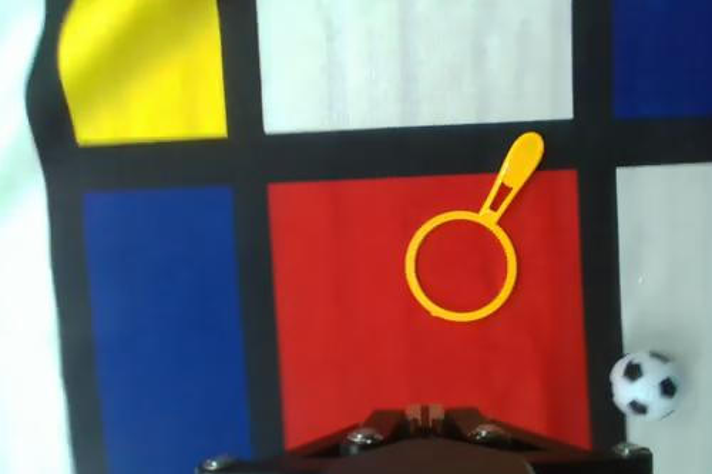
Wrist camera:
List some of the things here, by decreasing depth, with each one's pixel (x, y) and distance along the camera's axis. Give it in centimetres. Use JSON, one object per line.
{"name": "yellow magnifying glass", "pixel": [524, 155], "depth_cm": 35.1}
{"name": "small soccer ball", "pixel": [645, 385], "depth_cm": 33.7}

